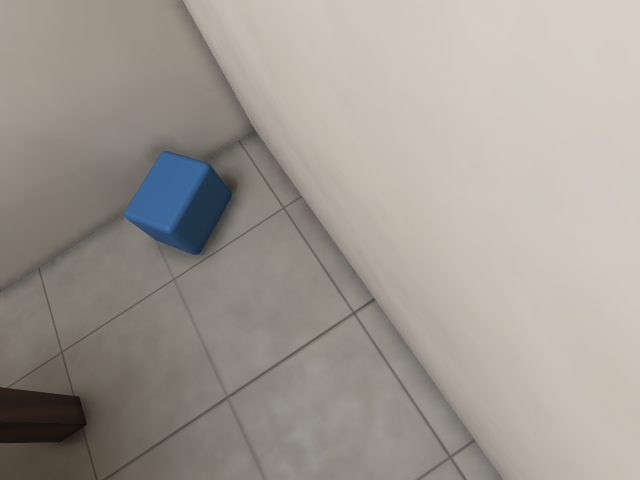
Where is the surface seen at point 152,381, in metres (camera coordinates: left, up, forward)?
(0.349, -0.295, 0.904)

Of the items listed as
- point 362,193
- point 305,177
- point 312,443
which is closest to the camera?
point 362,193

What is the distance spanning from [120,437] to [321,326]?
461 mm

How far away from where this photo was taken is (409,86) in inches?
6.26

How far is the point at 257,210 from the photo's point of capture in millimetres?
1020

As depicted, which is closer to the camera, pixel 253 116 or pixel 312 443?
pixel 312 443

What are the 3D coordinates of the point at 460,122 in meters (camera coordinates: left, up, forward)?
(-0.046, 0.038, 0.141)

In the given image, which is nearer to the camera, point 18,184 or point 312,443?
point 312,443

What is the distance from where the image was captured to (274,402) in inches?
32.76

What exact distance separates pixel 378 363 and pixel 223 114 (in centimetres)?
66.6

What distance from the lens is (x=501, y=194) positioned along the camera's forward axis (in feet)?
0.475

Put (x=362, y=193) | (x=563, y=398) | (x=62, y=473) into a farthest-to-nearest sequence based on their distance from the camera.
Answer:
(x=62, y=473)
(x=362, y=193)
(x=563, y=398)

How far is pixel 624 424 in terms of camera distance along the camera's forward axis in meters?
0.164

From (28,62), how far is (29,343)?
0.634 m

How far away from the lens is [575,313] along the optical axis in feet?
0.483

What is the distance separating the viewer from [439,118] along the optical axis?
15.3 cm

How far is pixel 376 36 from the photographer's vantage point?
0.522ft

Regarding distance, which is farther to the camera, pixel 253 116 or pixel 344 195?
pixel 253 116

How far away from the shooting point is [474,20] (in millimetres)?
105

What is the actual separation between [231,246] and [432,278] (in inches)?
29.25

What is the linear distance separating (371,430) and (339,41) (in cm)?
72.6

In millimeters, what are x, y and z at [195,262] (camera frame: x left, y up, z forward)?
(287, -52, 999)

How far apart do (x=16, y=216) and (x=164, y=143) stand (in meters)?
0.353
